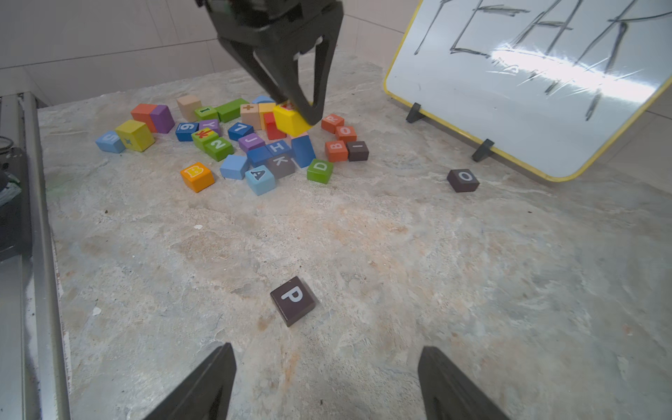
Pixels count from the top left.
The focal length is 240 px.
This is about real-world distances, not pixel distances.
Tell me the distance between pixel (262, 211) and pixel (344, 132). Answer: 19.7 centimetres
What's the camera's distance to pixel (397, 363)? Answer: 19.9 centimetres
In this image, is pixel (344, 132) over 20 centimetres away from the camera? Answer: Yes
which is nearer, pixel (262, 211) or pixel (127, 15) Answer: Pixel (262, 211)
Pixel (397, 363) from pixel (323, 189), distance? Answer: 21.4 centimetres
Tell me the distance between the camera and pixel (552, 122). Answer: 32.6 centimetres
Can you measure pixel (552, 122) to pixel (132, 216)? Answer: 56.6 centimetres
